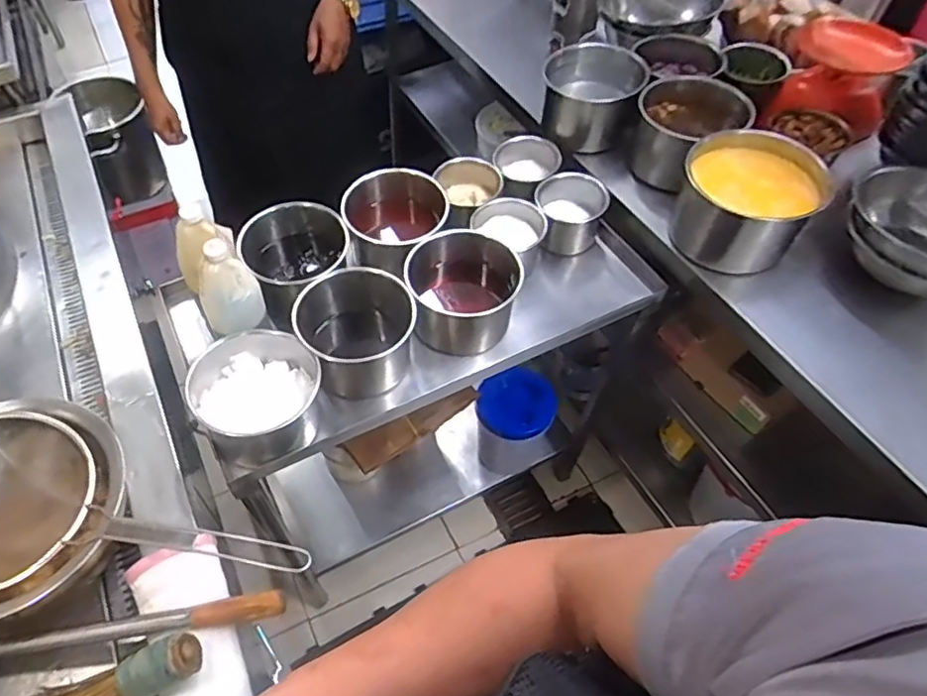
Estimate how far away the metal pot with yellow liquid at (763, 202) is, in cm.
92.5
